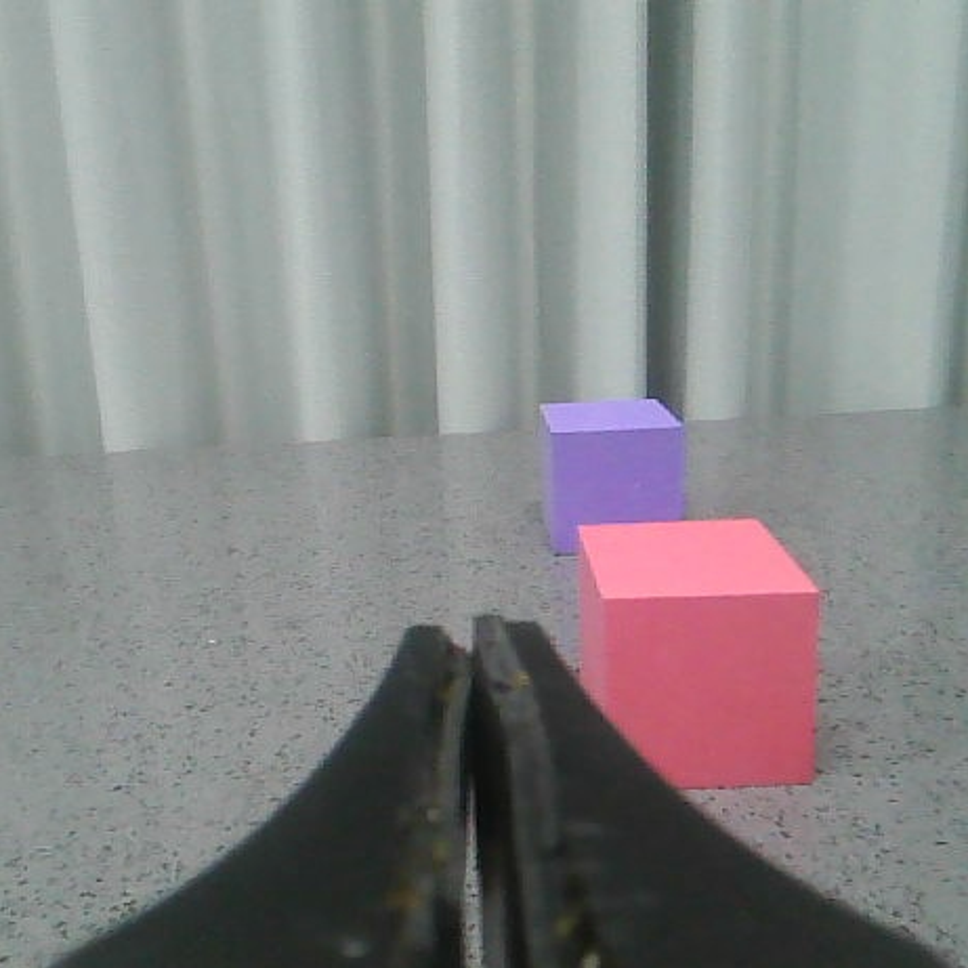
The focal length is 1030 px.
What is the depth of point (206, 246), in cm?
71.2
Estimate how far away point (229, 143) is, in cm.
69.0
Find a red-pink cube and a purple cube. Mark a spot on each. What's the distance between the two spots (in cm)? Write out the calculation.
Red-pink cube: at (702, 614), depth ~ 28.6 cm
Purple cube: at (614, 452), depth ~ 47.4 cm
Difference across the image ~ 4.6 cm
Depth difference = 47.4 - 28.6 = 18.8 cm
Distance = sqrt(difference across the image**2 + depth difference**2) = sqrt(4.6**2 + 18.8**2) = 19.4 cm
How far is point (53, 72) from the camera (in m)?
0.665
